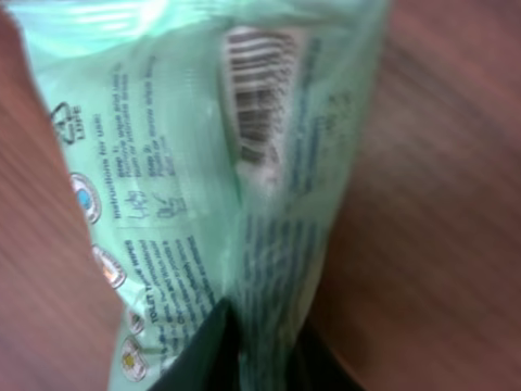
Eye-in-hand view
1. How broad is the barcode at (263, 53) (centimetres)?
To fit around the barcode at (263, 53), the fingers should spread 1.7 cm.
2. How long is the barcode at (263, 53) physically (centimetres)?
Tip to tip, the barcode at (263, 53) measures about 3.9 cm.
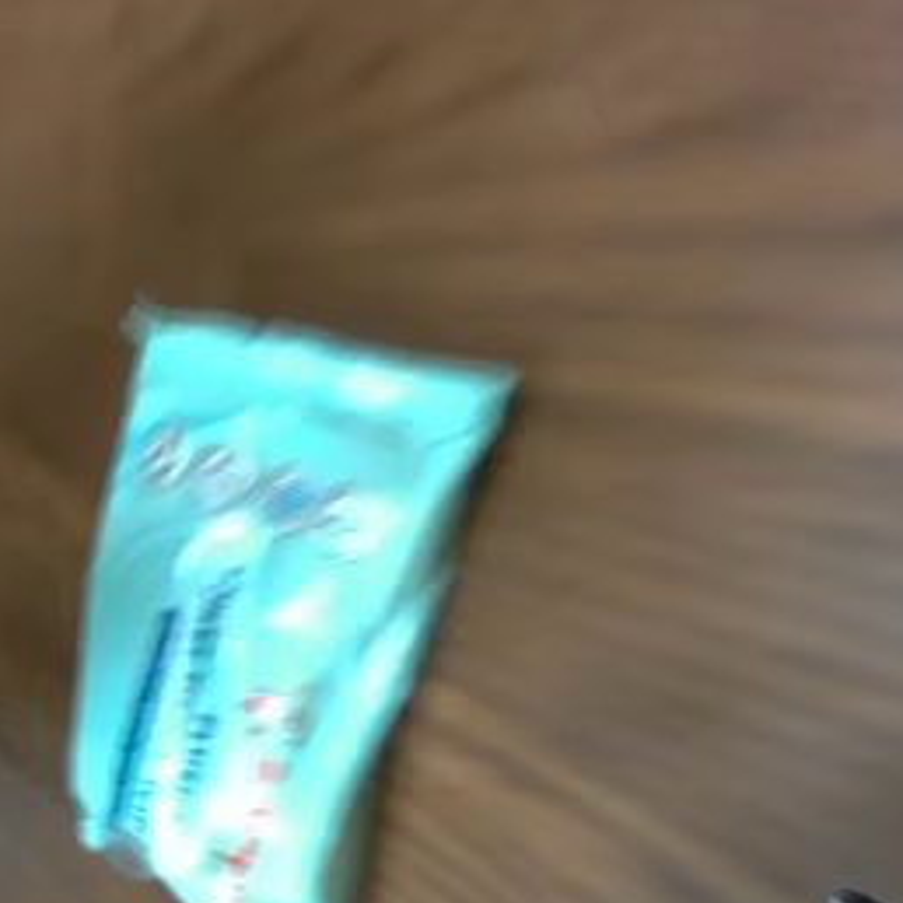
3. How broad is the teal packet at (306, 439) (centimetres)?
To fit around the teal packet at (306, 439), the fingers should spread 6.8 cm.
4. How long is the teal packet at (306, 439) physically (centimetres)?
Tip to tip, the teal packet at (306, 439) measures about 11.2 cm.
